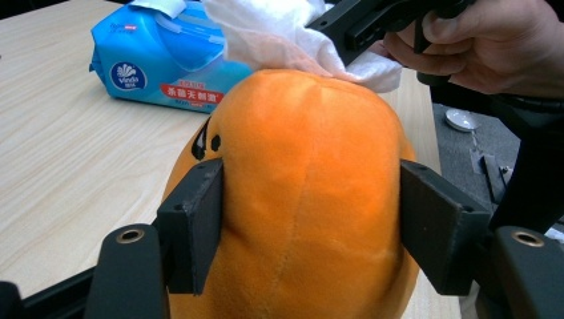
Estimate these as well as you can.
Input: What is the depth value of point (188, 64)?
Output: 0.258 m, roughly.
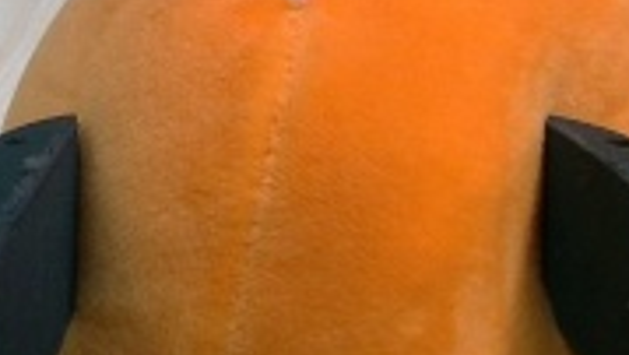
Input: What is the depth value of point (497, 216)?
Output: 0.086 m, roughly.
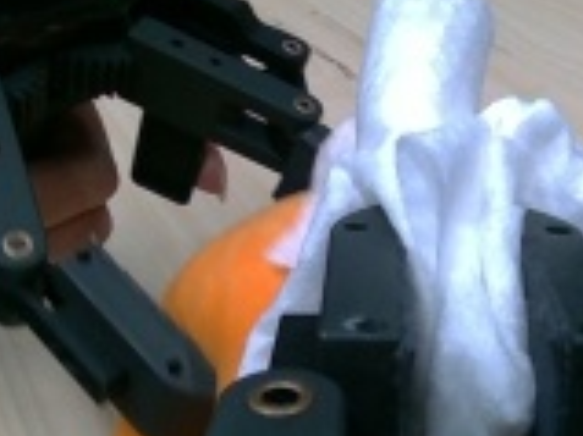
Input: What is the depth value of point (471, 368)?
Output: 0.080 m, roughly.
